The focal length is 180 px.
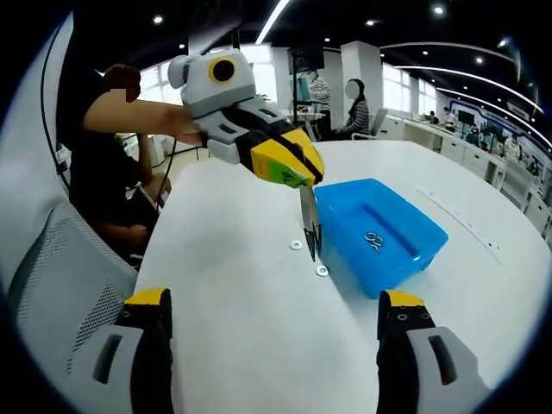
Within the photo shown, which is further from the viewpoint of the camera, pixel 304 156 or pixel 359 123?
pixel 359 123

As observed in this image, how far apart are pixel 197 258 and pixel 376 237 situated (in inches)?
9.82

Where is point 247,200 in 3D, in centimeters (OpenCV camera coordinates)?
(-5.8, -1.9, 34.4)

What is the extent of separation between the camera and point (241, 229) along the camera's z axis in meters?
0.273

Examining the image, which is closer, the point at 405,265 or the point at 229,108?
the point at 405,265

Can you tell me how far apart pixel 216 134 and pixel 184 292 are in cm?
17.7

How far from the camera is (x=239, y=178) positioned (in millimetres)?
433

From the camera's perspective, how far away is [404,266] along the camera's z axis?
0.423 feet

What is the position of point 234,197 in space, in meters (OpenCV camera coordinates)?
(-0.087, -0.027, 0.360)

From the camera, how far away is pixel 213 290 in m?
0.184

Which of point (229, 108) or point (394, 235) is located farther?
point (394, 235)

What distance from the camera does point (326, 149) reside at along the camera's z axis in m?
0.600

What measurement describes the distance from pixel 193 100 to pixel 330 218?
207mm

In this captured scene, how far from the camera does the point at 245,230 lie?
0.889 feet

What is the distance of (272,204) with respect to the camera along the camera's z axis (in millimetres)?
327

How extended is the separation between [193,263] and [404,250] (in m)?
0.289

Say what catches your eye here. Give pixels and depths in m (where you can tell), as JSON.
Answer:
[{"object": "tweezers", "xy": [310, 221], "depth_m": 0.159}, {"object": "seated person", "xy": [103, 165]}, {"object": "grey mesh chair", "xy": [51, 285]}, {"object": "container", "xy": [405, 245], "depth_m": 0.208}]

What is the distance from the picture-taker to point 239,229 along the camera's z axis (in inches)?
10.77
